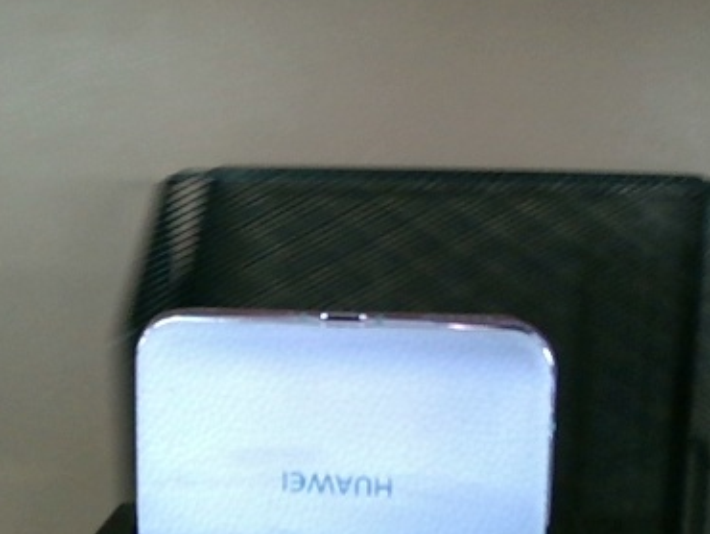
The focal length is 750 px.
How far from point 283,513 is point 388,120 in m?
0.243

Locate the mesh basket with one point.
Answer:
(624,298)

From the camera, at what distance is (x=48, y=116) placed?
0.352 metres

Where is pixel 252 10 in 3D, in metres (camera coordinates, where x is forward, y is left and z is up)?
(0.344, 0.047, 0.118)

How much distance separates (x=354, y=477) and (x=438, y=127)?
0.241m

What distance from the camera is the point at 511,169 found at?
0.351m

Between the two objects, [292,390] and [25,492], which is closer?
[292,390]

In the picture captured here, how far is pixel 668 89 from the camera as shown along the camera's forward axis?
347mm

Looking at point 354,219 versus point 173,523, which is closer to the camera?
point 173,523

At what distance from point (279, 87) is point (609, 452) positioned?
0.794 feet

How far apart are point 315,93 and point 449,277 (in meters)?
0.108

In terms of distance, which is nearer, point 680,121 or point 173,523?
point 173,523

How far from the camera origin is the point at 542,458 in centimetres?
13.4

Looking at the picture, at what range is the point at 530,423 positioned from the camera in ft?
0.438

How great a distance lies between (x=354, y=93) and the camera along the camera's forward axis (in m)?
0.349

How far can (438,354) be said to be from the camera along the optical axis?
0.134 m

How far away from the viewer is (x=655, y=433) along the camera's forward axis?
366 millimetres

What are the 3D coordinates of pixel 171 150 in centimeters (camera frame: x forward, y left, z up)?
(35.3, 8.5, 5.5)
